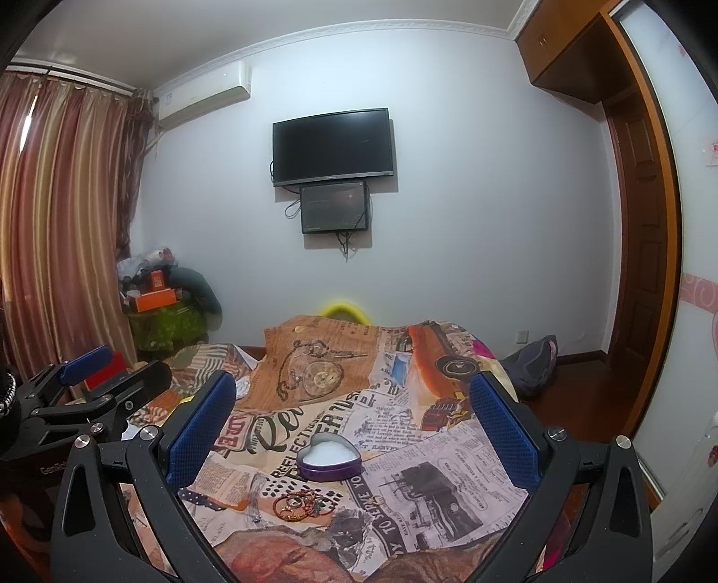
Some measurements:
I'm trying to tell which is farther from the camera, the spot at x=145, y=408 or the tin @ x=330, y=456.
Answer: spot at x=145, y=408
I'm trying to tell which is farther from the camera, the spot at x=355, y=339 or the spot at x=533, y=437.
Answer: spot at x=355, y=339
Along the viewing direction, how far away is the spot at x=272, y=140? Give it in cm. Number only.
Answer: 149
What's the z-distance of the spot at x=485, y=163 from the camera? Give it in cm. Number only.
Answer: 141
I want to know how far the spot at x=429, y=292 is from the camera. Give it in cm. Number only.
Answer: 165
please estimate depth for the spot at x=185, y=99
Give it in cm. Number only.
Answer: 144
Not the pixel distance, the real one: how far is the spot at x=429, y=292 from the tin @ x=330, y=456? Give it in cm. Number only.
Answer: 138
